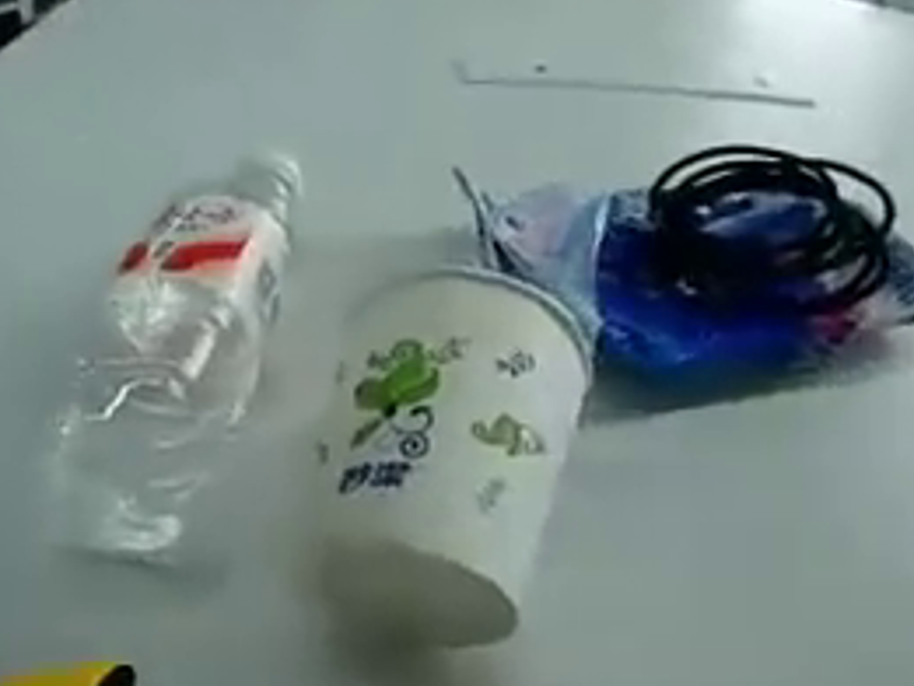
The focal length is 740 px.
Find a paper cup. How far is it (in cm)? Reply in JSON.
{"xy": [464, 372], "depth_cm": 17.4}
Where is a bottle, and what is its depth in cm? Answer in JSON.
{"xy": [166, 379], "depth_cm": 18.4}
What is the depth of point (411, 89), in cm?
48.3
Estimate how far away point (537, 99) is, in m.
0.49
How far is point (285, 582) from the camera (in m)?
0.19
